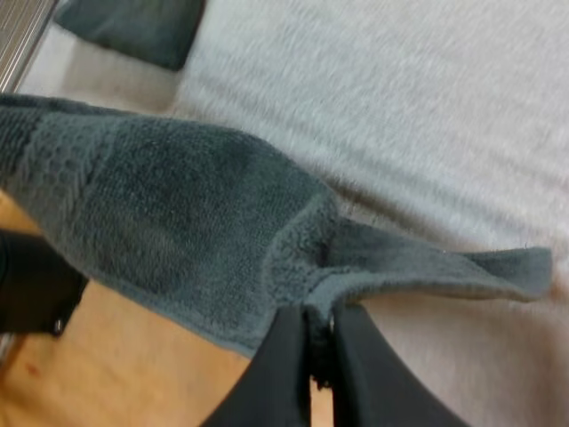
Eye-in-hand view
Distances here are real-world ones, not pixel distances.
The estimated distance from pixel (445, 81) to pixel (116, 408) is 390 millimeters.
How much farther pixel (47, 60) is than pixel (445, 81) from the camera: 177 millimeters.
The camera's distance to pixel (154, 20) comes out to 508 millimeters.
As the crow flies, pixel (47, 60) to pixel (360, 165) is 384 millimeters.
The camera's distance to pixel (364, 199) comes out to 427 millimeters.
